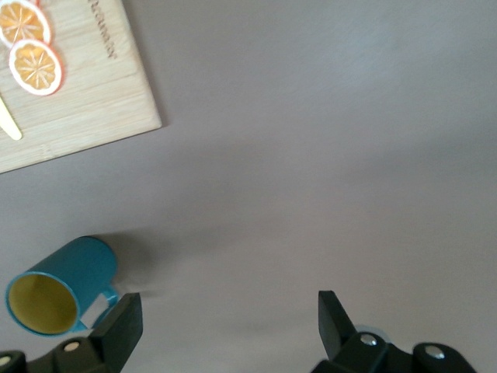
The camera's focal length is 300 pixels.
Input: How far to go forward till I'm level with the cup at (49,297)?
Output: 19.2 cm
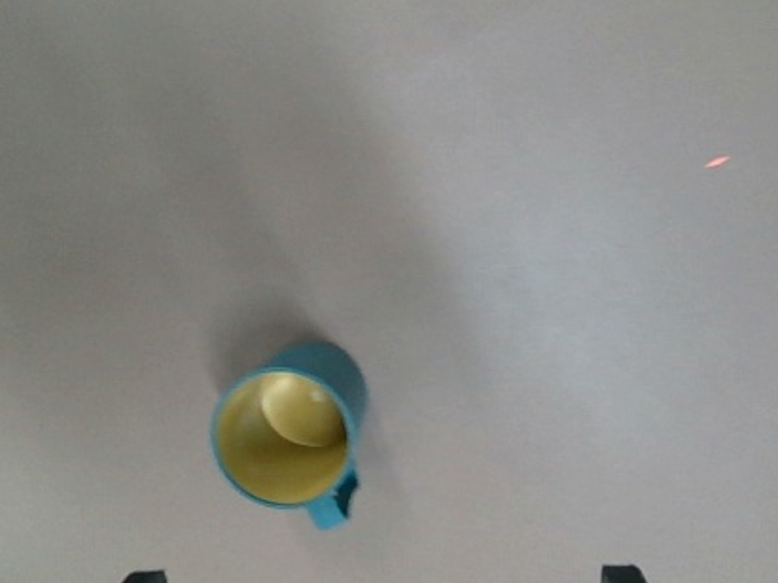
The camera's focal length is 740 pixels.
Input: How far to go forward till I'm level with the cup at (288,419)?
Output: 31.7 cm
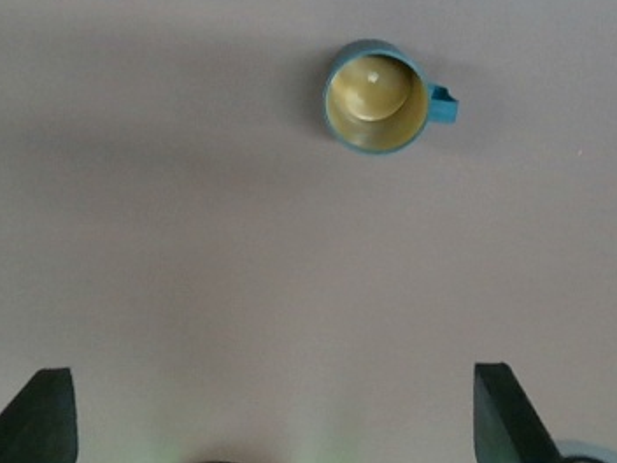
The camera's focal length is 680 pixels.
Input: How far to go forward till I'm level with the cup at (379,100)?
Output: 43.4 cm
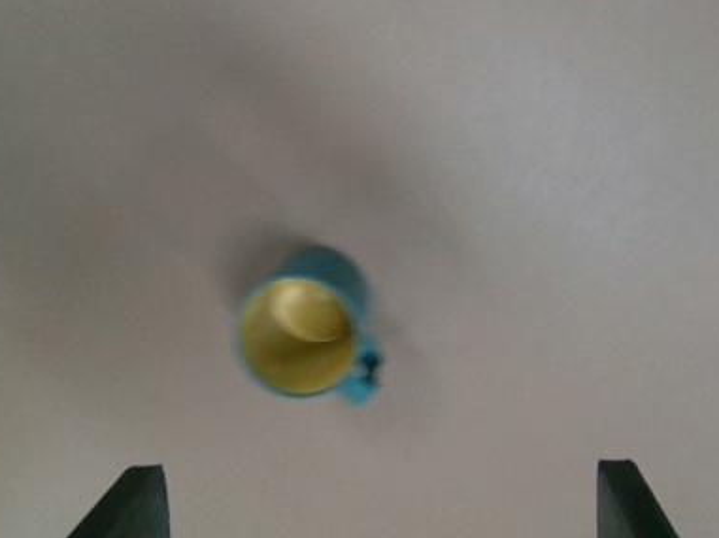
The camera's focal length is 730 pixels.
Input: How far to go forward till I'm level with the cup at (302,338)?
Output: 36.4 cm
